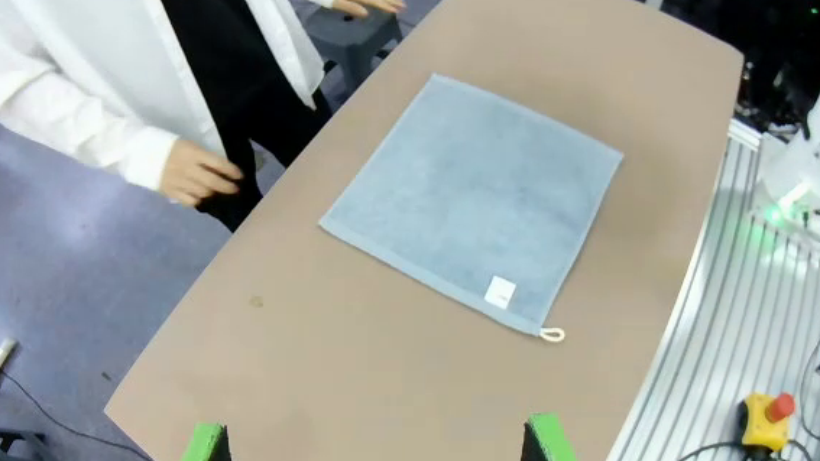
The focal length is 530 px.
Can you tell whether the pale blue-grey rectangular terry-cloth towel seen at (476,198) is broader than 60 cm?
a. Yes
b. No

b

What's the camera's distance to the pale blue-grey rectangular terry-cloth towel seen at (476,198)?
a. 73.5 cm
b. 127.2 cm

a

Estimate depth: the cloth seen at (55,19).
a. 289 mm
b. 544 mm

b

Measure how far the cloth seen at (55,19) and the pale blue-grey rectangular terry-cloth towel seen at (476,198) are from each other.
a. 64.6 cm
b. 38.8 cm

a

